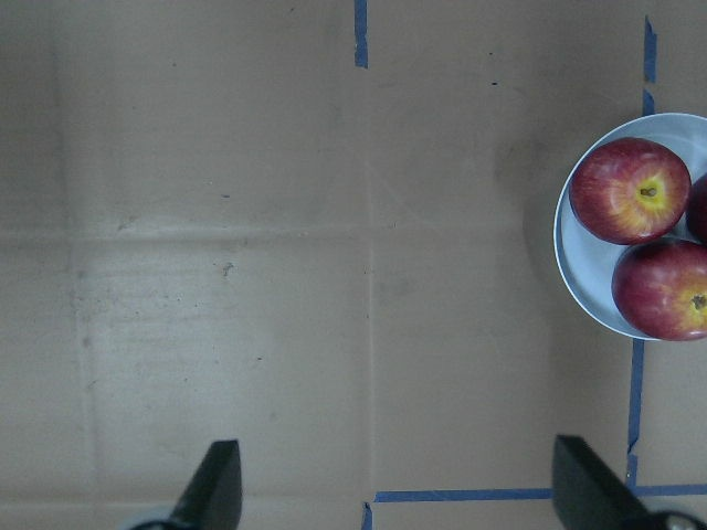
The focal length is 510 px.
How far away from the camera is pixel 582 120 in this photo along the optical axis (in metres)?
0.420

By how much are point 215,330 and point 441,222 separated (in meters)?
0.213

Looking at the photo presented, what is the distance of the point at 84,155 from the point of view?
0.423 meters

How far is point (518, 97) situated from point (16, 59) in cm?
41.0

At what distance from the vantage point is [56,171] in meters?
0.424

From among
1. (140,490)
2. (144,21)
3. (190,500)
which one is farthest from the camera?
(140,490)

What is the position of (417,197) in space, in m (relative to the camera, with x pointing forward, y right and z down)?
(0.428, 0.052, -0.058)

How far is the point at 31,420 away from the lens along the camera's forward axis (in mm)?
449

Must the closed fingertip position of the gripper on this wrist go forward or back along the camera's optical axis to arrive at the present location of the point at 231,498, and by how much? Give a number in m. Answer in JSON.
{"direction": "back", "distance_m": 0.024}

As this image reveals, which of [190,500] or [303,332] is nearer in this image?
[190,500]

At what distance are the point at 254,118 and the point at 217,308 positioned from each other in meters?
0.162

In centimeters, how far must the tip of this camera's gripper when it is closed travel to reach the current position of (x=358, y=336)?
28.1

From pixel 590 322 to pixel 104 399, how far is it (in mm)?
427

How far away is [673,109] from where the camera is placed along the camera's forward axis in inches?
16.51

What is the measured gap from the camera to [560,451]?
0.461 ft

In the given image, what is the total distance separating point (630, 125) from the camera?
40.4cm

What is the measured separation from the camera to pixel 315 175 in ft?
1.396

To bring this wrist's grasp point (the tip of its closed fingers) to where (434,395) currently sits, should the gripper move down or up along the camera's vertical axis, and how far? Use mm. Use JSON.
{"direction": "down", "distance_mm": 55}

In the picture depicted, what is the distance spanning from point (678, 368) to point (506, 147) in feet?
0.805

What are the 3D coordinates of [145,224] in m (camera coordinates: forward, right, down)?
(0.430, -0.176, -0.035)

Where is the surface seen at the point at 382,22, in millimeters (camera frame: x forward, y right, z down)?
(411, 22, -196)

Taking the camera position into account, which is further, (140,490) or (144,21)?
(140,490)

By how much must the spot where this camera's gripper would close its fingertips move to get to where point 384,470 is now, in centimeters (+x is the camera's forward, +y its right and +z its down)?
(29.5, 1.4, 12.4)

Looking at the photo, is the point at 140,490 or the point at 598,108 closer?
the point at 598,108

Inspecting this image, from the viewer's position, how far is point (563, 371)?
0.446 meters

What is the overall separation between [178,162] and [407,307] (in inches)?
8.90

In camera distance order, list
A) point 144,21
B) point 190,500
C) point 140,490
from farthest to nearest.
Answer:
1. point 140,490
2. point 144,21
3. point 190,500
